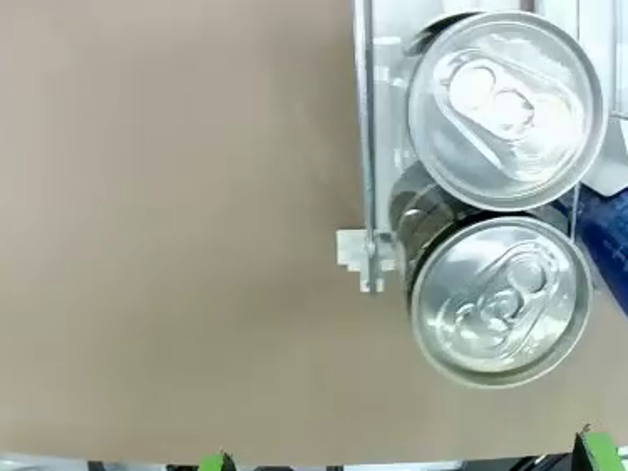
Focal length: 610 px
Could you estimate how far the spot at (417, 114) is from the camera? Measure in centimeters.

Estimated at 14.9 cm.

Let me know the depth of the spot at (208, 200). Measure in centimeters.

The spot at (208, 200) sits about 29.0 cm away.

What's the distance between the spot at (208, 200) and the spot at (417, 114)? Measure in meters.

It's about 0.162 m.

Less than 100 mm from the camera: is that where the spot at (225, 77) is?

No

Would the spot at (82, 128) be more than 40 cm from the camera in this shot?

No

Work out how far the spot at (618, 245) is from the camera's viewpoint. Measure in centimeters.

18.5 cm or so.

